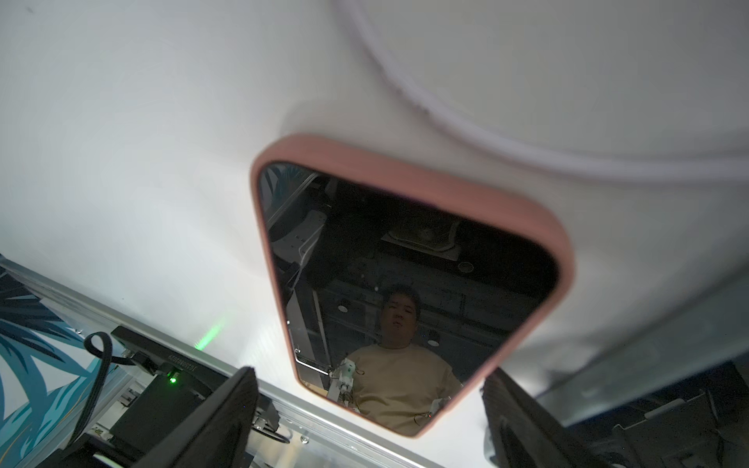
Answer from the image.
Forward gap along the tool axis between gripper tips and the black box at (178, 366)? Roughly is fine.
Still 4 inches.
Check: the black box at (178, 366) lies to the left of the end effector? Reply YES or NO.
YES
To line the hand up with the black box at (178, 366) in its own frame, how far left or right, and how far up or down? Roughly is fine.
You'd move 7 inches to the left and 5 inches down.
